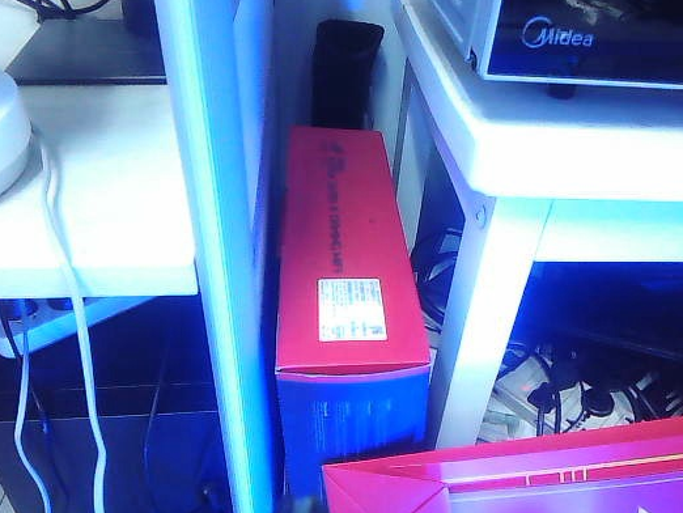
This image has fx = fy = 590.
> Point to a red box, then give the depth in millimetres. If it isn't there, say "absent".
column 348, row 251, 526 millimetres
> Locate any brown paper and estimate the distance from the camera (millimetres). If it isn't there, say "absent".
absent
